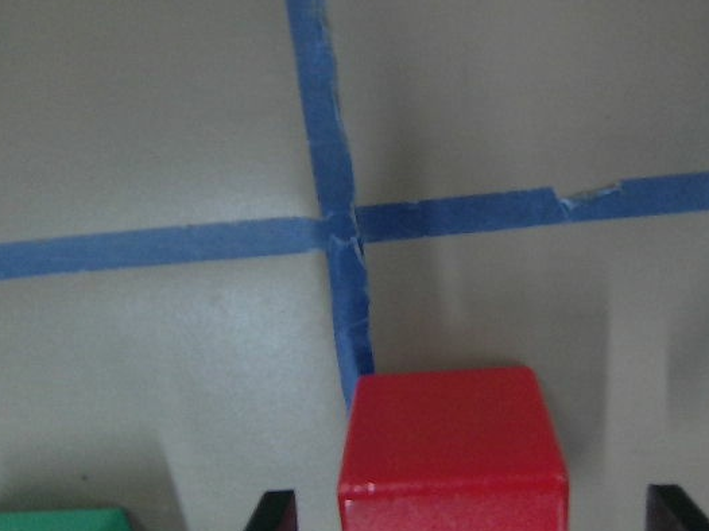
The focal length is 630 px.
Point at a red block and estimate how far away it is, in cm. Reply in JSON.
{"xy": [453, 485], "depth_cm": 13.0}
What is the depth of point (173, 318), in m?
0.17
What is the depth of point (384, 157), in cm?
15.4
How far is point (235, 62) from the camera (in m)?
0.15
